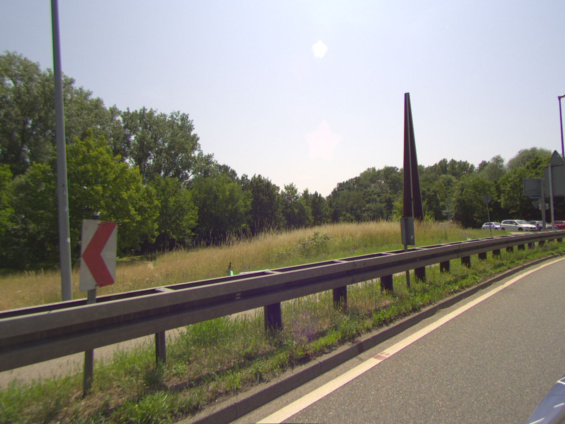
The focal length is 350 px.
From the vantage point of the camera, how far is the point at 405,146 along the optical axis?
99.8ft

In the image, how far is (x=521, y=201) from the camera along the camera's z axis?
64.3m

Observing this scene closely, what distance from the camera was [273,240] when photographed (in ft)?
47.4

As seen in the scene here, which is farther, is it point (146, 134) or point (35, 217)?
point (146, 134)

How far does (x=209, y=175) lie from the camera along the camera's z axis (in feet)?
255

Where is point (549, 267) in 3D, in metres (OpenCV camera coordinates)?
(7.46, 1.49, 9.70)

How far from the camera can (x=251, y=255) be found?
12040 mm

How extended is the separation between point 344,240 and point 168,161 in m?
61.6

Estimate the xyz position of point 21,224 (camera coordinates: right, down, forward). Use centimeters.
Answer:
(-2820, 131, 3822)

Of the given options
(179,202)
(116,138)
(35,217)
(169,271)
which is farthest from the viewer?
(116,138)

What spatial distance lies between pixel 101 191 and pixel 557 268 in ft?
128

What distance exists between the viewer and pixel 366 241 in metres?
16.9

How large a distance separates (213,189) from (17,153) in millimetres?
30060

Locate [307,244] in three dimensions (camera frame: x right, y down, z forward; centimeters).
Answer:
(100, 126, 1425)

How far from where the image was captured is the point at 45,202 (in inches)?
1461

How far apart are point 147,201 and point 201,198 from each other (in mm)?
17062

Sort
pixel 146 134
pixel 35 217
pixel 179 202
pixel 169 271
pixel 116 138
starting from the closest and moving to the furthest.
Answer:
pixel 169 271
pixel 35 217
pixel 179 202
pixel 116 138
pixel 146 134

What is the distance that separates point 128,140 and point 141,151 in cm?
414

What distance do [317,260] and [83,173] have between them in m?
39.3

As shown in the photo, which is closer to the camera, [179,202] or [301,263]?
[301,263]

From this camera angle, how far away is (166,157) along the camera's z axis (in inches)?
2822

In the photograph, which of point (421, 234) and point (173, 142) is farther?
point (173, 142)

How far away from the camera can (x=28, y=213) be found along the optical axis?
36220mm
